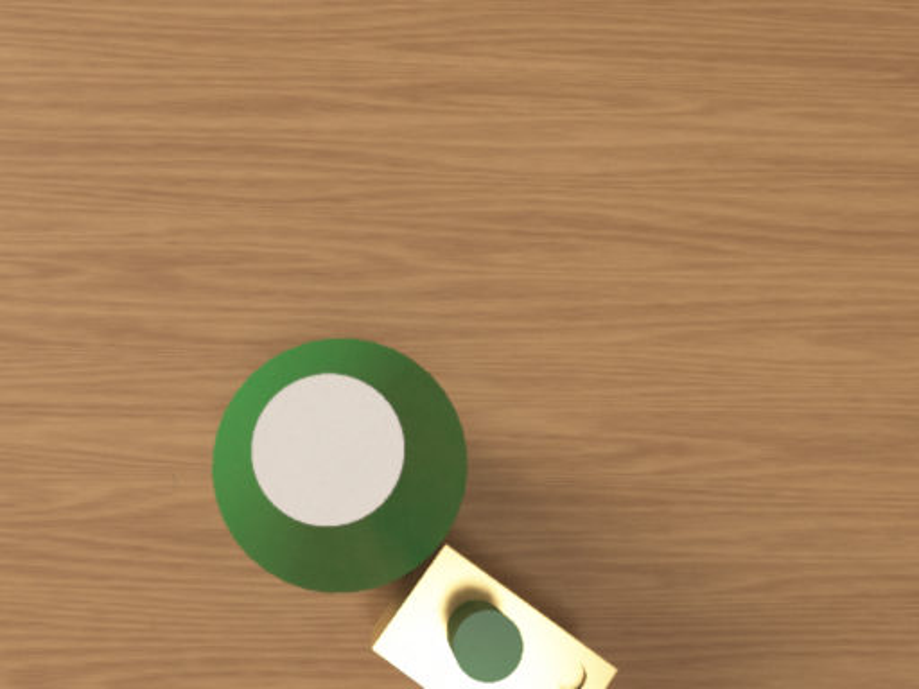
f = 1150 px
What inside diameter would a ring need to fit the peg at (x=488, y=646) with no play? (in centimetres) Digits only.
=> 2.0
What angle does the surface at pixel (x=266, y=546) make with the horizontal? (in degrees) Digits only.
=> 65
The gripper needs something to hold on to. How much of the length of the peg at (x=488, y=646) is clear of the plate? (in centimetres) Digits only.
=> 4.0
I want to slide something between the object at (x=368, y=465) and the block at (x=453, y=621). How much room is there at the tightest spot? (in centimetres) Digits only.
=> 0.5
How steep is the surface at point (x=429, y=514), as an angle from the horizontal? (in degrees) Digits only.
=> 65
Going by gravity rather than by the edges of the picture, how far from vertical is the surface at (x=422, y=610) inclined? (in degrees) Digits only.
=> 90
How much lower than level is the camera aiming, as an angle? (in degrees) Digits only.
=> 81
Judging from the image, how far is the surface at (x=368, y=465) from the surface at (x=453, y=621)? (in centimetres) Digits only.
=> 12.4
